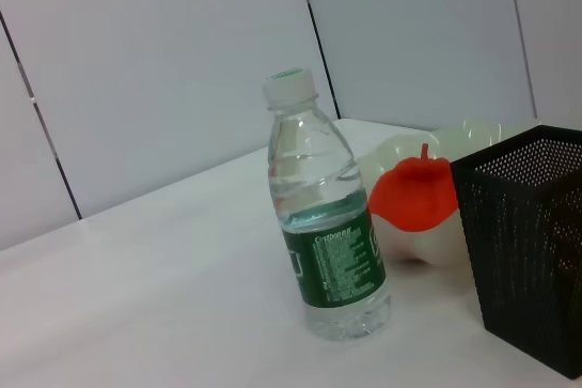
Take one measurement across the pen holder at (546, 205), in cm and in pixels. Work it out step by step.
Real span ≈ 13.1 cm
Edges: (531, 355), (550, 127)
Apparent span = √((550 − 531)² + (355 − 127)²) = 229 px
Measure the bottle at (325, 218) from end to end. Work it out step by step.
Real span ≈ 17.8 cm
Edges: (284, 73), (359, 337)
Apparent span = √((359 − 284)² + (337 − 73)²) = 274 px
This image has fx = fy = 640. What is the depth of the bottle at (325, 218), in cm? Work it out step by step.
Distance from the camera = focal length × real span ÷ apparent span = 640 × 17.8 ÷ 274 = 41.6 cm
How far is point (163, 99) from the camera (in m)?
0.896
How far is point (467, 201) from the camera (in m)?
0.366
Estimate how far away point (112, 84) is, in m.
0.862
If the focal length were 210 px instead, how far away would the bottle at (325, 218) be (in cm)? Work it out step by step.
Distance from the camera = focal length × real span ÷ apparent span = 210 × 17.8 ÷ 274 = 13.6 cm
